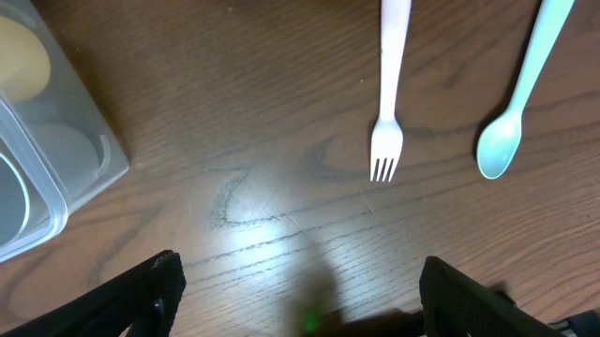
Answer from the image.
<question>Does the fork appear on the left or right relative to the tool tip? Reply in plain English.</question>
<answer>From the hand's current position, the fork is to the right.</answer>
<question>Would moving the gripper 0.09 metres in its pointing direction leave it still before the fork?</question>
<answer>Yes.</answer>
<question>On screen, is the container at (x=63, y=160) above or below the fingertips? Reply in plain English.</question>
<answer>In the picture, the container at (x=63, y=160) is above the fingertips.</answer>
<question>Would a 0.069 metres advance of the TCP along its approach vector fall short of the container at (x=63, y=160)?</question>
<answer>Yes.</answer>
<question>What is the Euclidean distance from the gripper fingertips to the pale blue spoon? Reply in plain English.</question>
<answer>The pale blue spoon lies roughly 0.231 metres from the fingertips.</answer>
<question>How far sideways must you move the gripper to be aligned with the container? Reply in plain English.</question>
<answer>The horizontal offset in the image from the tool tip to the container is 0.145 metres left.</answer>
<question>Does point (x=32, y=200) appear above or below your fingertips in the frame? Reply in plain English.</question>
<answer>Point (x=32, y=200) appears above the fingertips in the frame.</answer>
